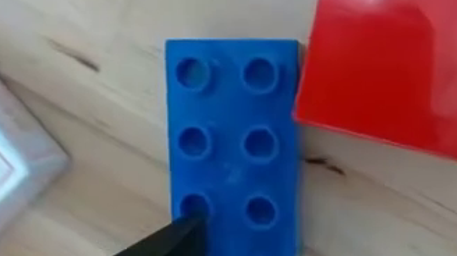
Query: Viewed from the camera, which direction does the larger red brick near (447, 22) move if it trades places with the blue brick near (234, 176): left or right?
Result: left
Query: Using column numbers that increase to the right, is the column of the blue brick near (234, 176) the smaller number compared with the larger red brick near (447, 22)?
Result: yes
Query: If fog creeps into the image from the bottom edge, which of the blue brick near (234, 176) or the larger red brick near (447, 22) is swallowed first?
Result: the blue brick
